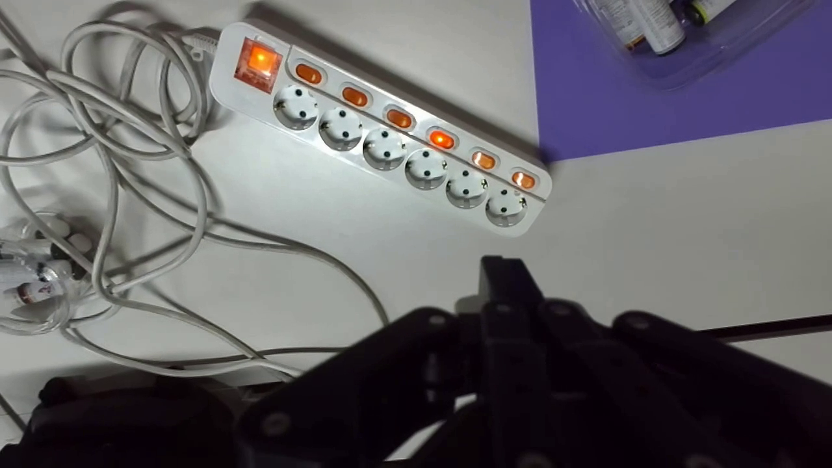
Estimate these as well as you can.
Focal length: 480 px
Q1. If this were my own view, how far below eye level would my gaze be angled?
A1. ~62 deg

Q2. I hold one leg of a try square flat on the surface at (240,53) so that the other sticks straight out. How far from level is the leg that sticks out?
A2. ~86 deg

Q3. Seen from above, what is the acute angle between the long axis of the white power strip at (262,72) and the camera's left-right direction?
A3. ~26 deg

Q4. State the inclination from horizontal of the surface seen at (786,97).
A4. ~1 deg

